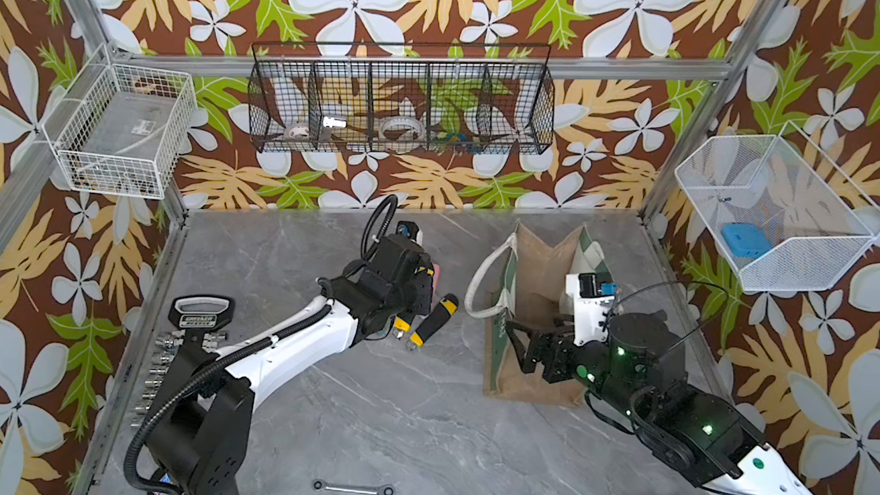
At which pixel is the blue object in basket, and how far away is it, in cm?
(745, 240), 81.8 cm
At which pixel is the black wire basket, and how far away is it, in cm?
(441, 97), 97.9 cm
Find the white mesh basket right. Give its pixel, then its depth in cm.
(783, 215), 83.3 cm
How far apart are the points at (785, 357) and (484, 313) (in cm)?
51.3
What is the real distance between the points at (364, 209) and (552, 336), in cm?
73.7
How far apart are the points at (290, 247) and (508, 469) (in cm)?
66.5
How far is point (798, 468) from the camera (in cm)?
80.5
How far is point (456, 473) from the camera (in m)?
0.843
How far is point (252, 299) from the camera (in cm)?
106.9
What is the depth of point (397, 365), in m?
0.973
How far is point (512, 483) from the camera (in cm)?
83.3
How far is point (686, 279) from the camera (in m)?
1.122
